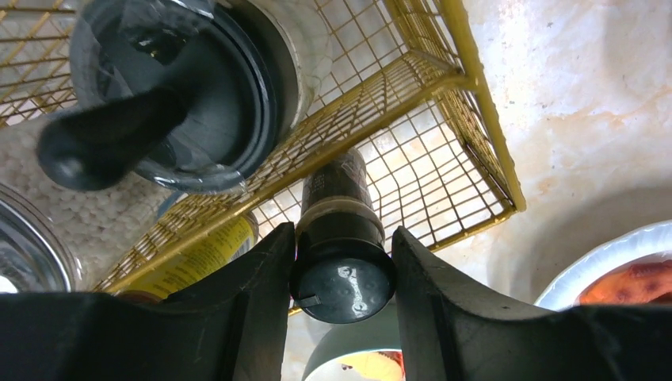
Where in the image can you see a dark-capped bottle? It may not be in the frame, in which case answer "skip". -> (342, 279)
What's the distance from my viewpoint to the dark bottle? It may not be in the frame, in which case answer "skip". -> 13.9 cm
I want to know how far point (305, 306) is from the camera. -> 12.7 cm
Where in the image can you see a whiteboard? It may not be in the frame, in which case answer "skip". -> skip
